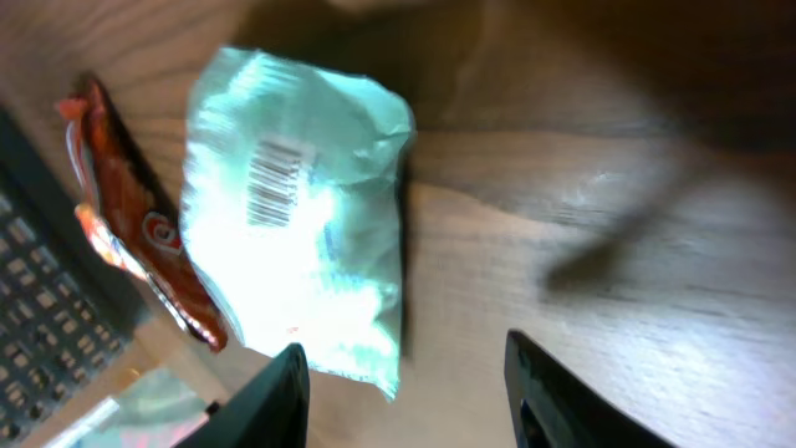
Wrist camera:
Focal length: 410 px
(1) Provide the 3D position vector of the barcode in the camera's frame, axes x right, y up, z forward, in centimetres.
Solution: [-2.5, 1.2, 8.6]
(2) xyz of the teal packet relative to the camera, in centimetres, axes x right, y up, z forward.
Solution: [-1.9, 2.0, 8.6]
